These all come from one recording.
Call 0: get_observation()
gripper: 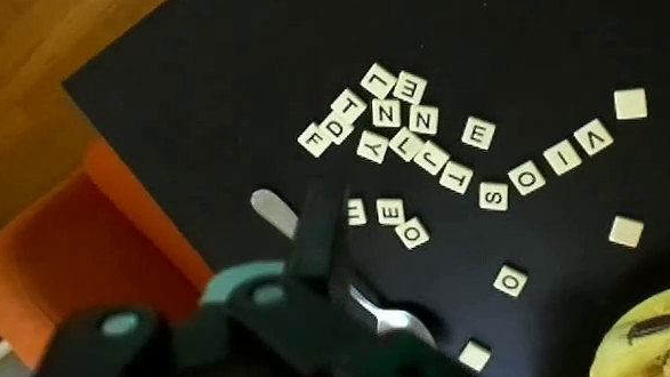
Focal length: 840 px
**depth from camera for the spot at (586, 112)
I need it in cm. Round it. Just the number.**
53

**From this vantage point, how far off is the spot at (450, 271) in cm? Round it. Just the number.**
61

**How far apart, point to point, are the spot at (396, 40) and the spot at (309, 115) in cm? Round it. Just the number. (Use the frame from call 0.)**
9

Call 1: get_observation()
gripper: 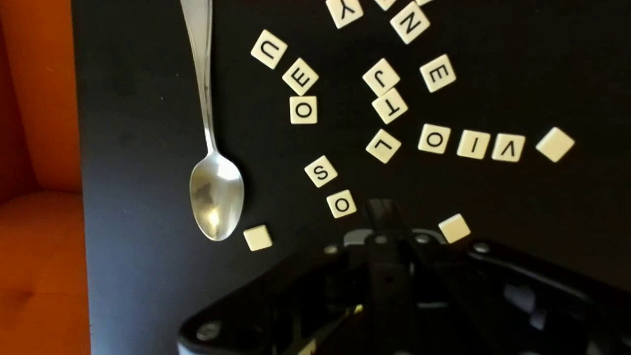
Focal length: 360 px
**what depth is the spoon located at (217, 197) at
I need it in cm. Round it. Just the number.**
27

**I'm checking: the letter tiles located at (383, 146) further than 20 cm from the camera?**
yes

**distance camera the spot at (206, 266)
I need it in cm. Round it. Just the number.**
31

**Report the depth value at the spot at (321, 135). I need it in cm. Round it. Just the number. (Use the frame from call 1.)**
26

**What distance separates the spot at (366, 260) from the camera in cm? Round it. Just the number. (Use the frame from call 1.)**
11

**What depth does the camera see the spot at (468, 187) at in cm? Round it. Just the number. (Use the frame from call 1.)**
27

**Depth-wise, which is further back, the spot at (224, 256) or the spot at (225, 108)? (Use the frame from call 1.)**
spot at (224, 256)

